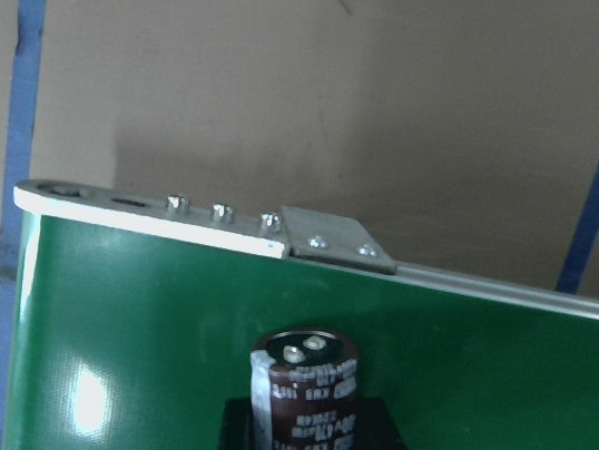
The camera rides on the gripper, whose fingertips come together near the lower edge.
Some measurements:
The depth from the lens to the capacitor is 5.2 in.
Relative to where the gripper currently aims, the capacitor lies 0.1 in left and 0.9 in up.
